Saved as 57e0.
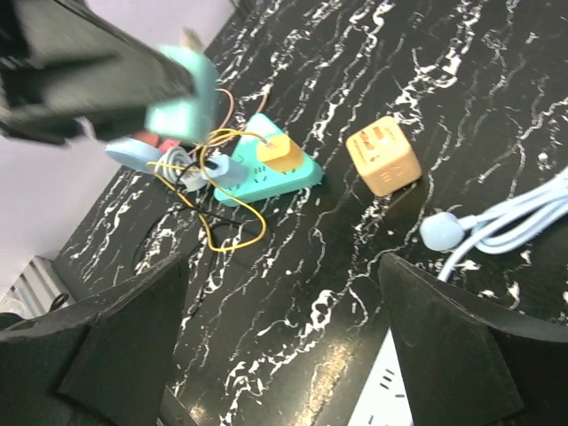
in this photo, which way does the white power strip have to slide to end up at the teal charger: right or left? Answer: left
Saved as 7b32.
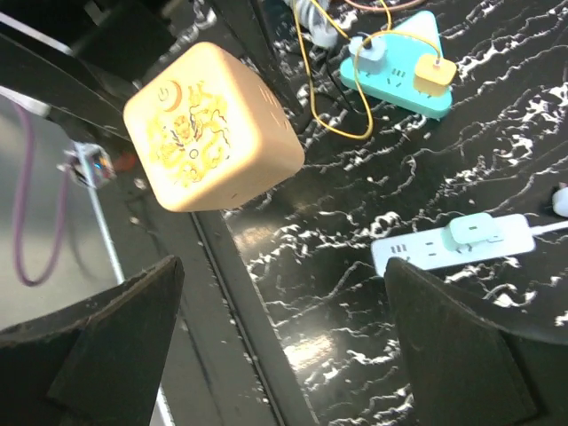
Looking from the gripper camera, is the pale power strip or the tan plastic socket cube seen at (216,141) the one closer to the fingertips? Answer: tan plastic socket cube
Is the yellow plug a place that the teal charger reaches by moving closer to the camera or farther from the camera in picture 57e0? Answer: farther
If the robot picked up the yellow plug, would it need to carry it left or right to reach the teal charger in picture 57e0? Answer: left
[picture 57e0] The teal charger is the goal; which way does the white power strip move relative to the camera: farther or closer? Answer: closer
